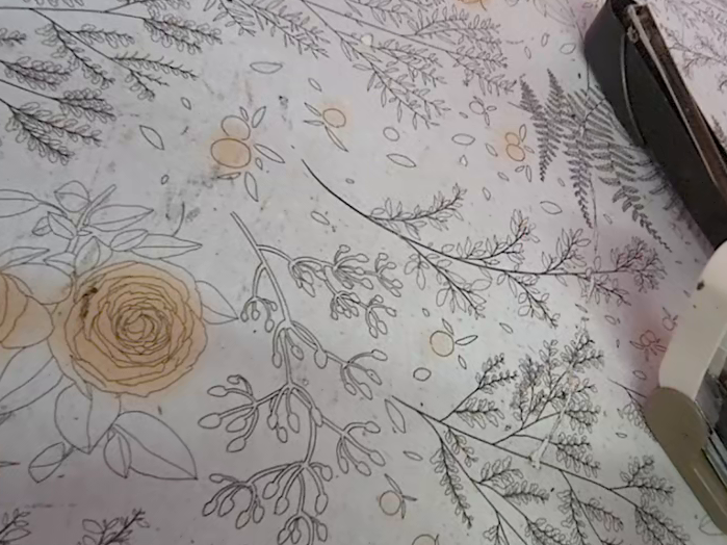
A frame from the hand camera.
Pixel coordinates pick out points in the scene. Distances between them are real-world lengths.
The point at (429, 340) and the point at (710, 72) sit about 9.7 inches from each other.
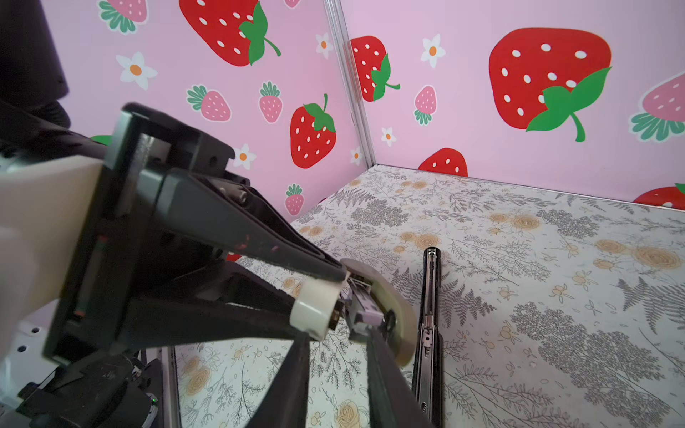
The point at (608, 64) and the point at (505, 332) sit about 16.4 inches from each other.
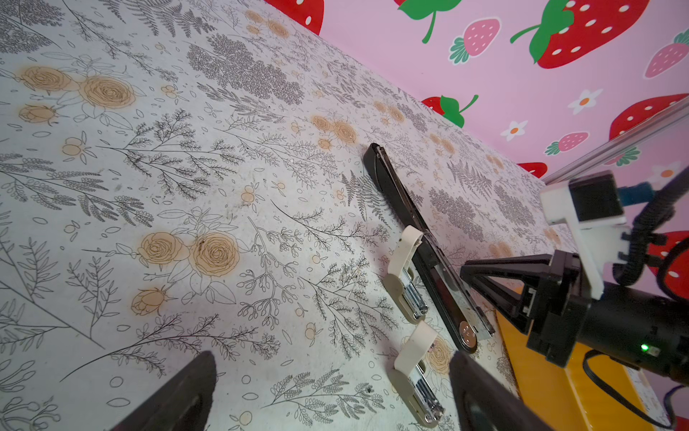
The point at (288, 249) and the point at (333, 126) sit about 8.6 inches from each other.
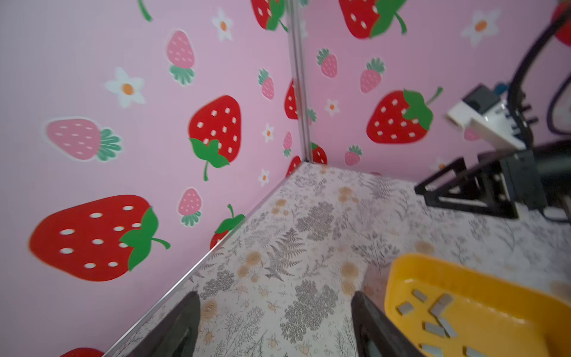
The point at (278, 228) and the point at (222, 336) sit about 11.0 inches from each other.
